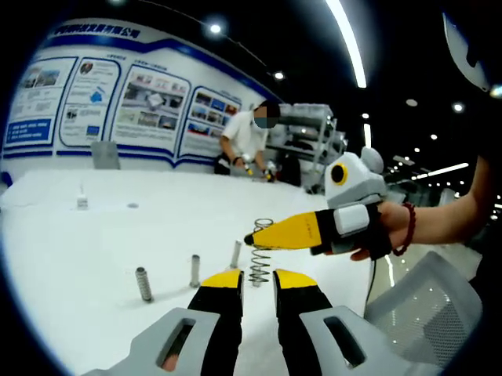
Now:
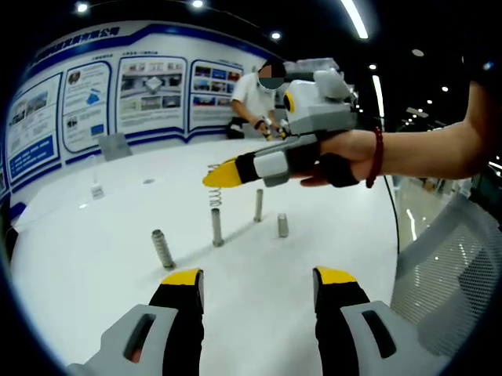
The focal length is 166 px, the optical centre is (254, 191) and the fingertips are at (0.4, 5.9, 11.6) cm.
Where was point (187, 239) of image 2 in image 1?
[165, 276]
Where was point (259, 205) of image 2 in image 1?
[236, 254]
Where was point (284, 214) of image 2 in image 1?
[258, 265]
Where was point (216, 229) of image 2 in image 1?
[195, 273]
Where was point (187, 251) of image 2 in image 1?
[164, 288]
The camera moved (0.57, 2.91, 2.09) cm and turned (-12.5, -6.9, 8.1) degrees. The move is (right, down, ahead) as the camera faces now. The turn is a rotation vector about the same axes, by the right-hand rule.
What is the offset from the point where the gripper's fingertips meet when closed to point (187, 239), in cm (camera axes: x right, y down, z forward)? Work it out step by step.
Match in image 1: (165, 276)
Lens distortion: too large to triangulate
Estimated depth ≈ 23.4 cm
Right of the camera ≈ -10.5 cm
Down from the camera ≈ 7.3 cm
From the fingertips = (right, down, depth) − fingertips = (-10.5, 7.3, 23.4) − (0.4, 5.9, 11.6) = (-10.9, 1.4, 11.8) cm
If I closed now, would that point be between the fingertips? no
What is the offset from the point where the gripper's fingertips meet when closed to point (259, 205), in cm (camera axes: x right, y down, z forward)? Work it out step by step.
Match in image 1: (236, 254)
Lens distortion: too large to triangulate
Estimated depth ≈ 28.1 cm
Right of the camera ≈ 0.7 cm
Down from the camera ≈ 2.3 cm
From the fingertips = (right, down, depth) − fingertips = (0.7, 2.3, 28.1) − (0.4, 5.9, 11.6) = (0.3, -3.6, 16.5) cm
If I closed now, would that point be between the fingertips? no
